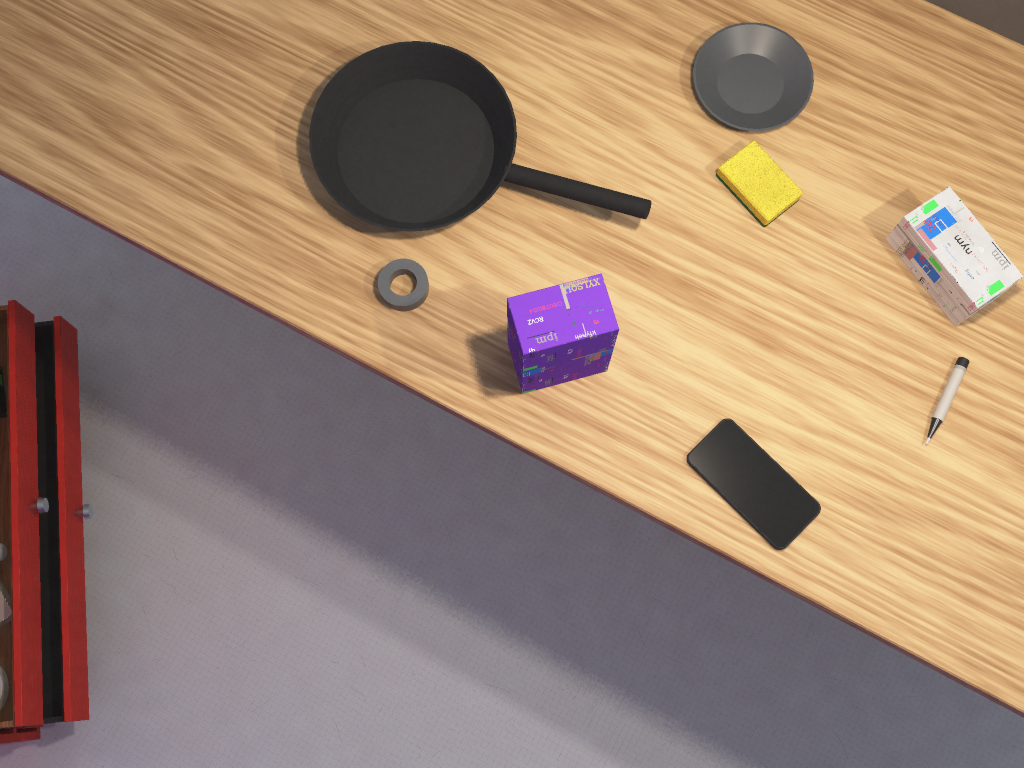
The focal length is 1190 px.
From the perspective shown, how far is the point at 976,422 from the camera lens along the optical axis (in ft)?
4.356

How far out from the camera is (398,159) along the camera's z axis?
55.30 inches

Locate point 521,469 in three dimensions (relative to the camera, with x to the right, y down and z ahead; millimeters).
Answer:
(18, 159, 2207)

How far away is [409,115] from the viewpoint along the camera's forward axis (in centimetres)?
141.9

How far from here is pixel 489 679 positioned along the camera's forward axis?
6.932 feet

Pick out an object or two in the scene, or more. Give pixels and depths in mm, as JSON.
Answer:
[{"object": "marker", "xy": [947, 395], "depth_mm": 1322}]

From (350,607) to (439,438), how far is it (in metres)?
0.349

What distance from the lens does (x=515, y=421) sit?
132.9cm

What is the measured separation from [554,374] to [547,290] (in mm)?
127

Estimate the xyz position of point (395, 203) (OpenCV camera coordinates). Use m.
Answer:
(-0.137, -0.212, 1.391)

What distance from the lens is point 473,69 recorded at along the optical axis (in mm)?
1398

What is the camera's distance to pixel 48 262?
7.583 ft

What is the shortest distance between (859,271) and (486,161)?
1.487 feet

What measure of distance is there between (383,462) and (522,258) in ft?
3.013

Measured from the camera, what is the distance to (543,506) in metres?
2.190
